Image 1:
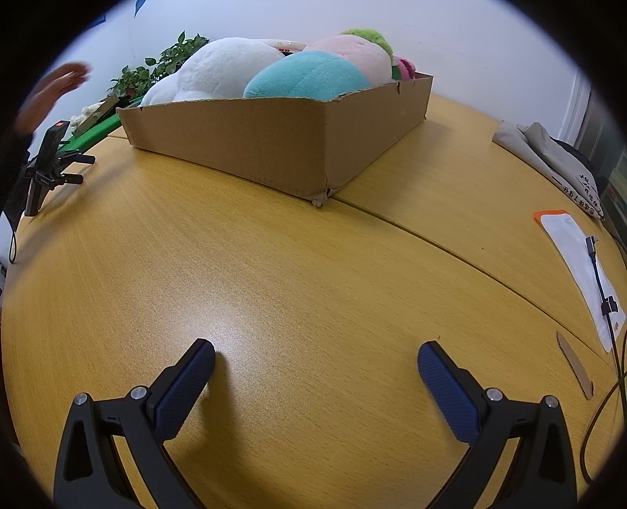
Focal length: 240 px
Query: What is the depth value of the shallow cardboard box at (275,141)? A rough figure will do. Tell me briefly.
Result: 144 mm.
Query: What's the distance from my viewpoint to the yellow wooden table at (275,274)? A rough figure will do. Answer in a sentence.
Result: It's roughly 138 mm from the lens.
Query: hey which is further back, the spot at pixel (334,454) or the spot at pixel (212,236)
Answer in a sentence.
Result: The spot at pixel (212,236) is deeper.
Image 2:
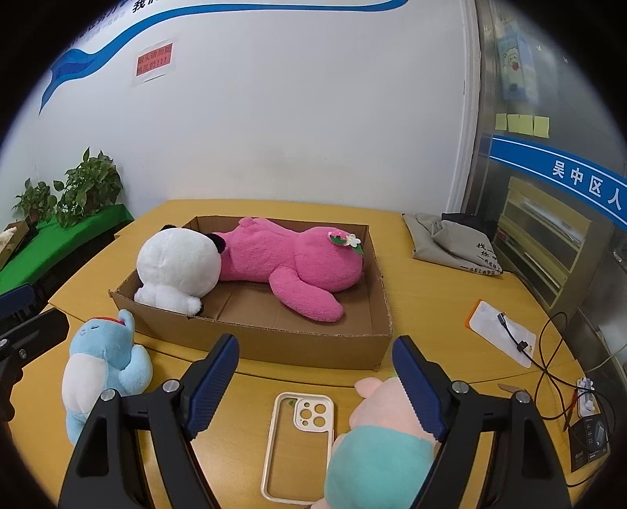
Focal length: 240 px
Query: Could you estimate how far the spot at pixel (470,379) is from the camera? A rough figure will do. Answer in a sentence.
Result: The camera is 301 mm from the spot at pixel (470,379).
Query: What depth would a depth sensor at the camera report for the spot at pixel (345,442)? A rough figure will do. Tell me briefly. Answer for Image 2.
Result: Estimated at 181 mm.
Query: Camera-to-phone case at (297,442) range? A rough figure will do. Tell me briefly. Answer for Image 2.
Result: Approximately 229 mm.
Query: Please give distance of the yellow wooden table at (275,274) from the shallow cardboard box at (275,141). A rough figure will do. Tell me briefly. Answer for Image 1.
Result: ~90 mm
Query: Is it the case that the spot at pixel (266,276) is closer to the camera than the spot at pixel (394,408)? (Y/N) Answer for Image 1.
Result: N
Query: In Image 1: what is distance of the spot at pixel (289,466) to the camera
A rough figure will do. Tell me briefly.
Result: Maybe 79 mm.
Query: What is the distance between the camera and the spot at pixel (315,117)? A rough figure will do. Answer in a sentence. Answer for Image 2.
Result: I'd estimate 759 mm.
